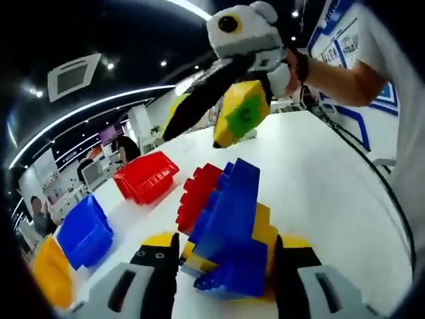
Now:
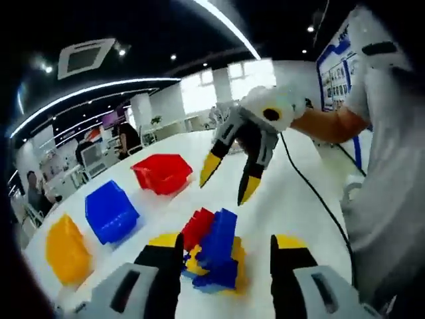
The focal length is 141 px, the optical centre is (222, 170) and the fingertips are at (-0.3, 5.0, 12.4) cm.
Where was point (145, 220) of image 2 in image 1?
[122, 238]
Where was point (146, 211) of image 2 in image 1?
[125, 226]
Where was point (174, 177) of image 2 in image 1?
[157, 179]
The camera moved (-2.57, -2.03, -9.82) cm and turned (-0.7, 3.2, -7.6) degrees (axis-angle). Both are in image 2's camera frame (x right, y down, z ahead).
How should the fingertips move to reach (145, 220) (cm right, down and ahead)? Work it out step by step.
In image 1: (122, 238)
Lens distortion: too large to triangulate
Depth ≈ 26.6 cm
Right of the camera ≈ -17.4 cm
Down from the camera ≈ 11.2 cm
From the fingertips = (right, down, depth) - fingertips = (-17.4, 11.2, 26.6) - (-0.3, 5.0, 12.4) = (-17.1, 6.2, 14.2) cm
Between the fingers? no
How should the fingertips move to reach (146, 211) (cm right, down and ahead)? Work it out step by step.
In image 1: (125, 226)
Lens distortion: too large to triangulate
Depth ≈ 29.7 cm
Right of the camera ≈ -18.6 cm
Down from the camera ≈ 10.0 cm
From the fingertips = (right, down, depth) - fingertips = (-18.6, 10.0, 29.7) - (-0.3, 5.0, 12.4) = (-18.3, 5.0, 17.3) cm
Between the fingers? no
